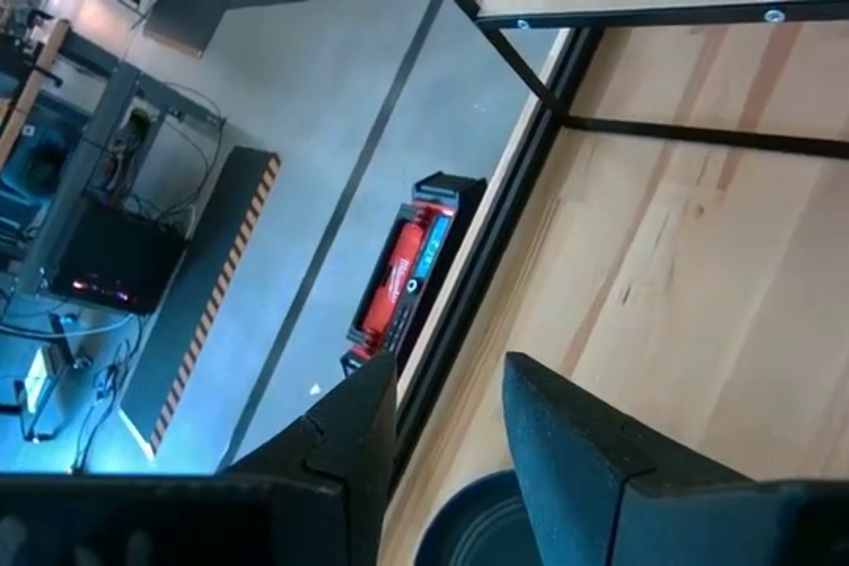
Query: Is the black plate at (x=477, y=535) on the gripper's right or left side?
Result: The answer is right.
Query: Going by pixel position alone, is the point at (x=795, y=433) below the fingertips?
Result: Yes.
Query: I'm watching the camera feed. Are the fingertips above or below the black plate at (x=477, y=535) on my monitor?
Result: The fingertips appear above the black plate at (x=477, y=535) in the photo.
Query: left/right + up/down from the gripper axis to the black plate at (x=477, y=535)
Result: It's 3.7 centimetres to the right and 23.0 centimetres down in the gripper's frame.
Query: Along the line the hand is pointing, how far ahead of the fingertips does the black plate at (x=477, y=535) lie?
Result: Looks like 17.9 centimetres.
